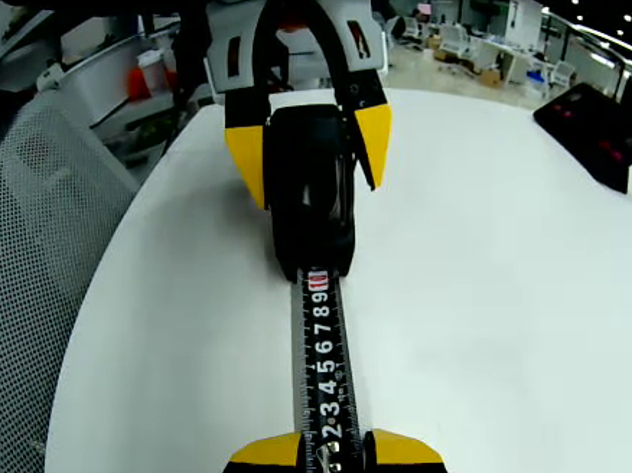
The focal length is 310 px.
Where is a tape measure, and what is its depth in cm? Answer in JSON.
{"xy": [331, 433], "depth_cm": 11.4}
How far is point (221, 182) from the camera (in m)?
0.25
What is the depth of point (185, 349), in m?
0.15
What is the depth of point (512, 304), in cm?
16.7
